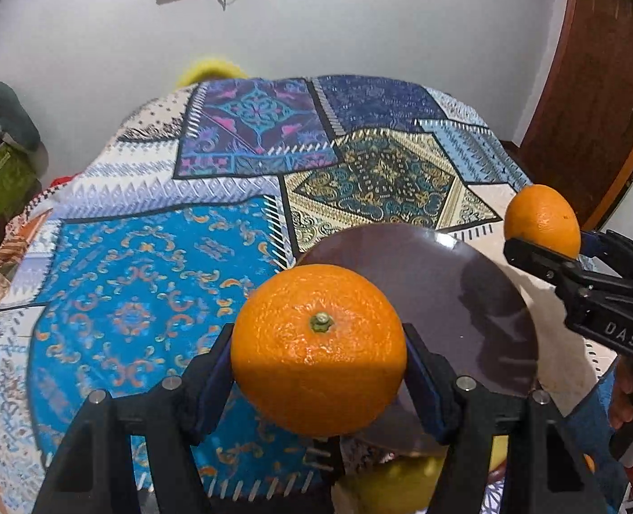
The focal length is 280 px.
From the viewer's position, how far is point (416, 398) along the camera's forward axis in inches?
3.13

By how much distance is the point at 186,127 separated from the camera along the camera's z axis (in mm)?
307

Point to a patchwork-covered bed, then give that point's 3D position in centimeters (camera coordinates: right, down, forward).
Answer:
(147, 272), at (-13.9, 1.3, 19.8)

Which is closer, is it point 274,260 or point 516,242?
point 516,242

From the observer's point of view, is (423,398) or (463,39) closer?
(423,398)

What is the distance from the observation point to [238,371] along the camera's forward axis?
0.282 ft

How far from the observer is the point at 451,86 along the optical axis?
1197 mm

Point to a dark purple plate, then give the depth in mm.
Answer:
(445, 290), 207 mm

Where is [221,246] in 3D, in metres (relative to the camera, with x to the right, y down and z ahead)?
(-0.082, -0.009, 0.230)

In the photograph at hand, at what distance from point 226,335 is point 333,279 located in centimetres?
4.6

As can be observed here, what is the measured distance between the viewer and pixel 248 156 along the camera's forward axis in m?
0.317

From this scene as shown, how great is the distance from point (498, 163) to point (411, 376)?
42.4 centimetres

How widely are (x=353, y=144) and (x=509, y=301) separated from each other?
0.258 m

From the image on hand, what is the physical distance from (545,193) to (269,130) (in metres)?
0.335

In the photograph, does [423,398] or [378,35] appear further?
[378,35]

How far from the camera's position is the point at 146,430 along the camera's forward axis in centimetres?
5.0

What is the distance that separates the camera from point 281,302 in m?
0.090

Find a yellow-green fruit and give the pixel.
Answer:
(392, 484)

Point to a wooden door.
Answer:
(599,101)

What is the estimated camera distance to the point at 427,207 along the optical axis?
0.938 ft

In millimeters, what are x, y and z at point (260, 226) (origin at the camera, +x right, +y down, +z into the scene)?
(-51, -28, 246)
